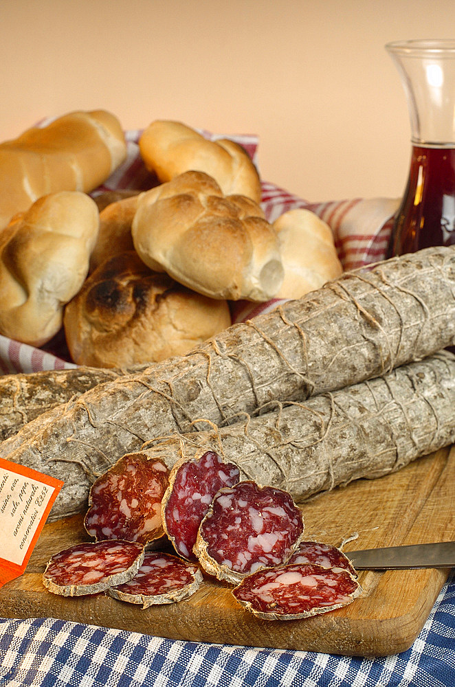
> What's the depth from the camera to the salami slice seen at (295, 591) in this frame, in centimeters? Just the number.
43
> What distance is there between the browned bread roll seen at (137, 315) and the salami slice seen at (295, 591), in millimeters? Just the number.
253
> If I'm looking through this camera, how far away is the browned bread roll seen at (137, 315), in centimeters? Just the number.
64
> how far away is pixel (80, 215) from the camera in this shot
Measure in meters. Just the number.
0.65
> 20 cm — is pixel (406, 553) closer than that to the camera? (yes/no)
No.
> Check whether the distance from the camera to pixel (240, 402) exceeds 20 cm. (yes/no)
Yes.
